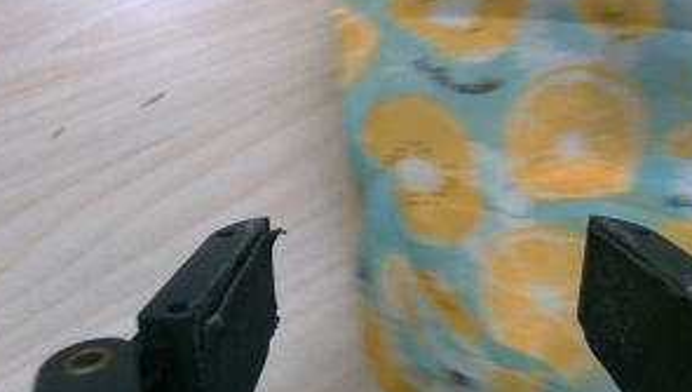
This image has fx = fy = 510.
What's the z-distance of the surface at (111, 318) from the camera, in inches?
6.3 inches
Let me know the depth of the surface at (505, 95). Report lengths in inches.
7.3 inches
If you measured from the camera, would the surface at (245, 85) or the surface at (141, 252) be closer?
the surface at (141, 252)
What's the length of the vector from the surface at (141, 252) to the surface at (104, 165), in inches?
1.4 inches
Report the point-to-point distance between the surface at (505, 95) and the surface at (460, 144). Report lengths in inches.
1.0 inches
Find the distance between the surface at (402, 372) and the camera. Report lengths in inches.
5.9 inches
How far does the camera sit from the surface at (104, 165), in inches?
7.1 inches
